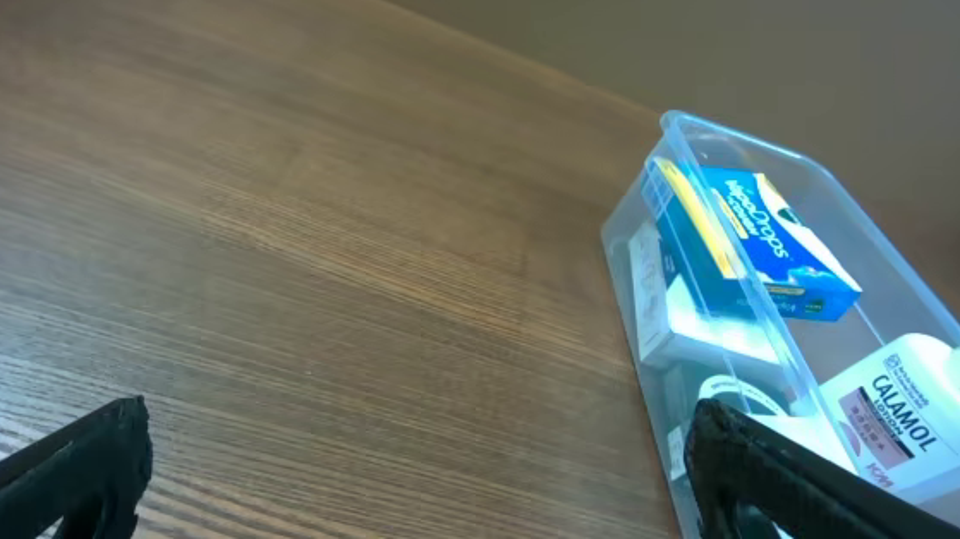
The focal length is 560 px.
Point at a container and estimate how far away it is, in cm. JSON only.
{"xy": [751, 357], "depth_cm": 27.0}
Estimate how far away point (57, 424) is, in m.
0.21
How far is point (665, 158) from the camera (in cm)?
34.5
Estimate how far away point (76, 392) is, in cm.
21.8
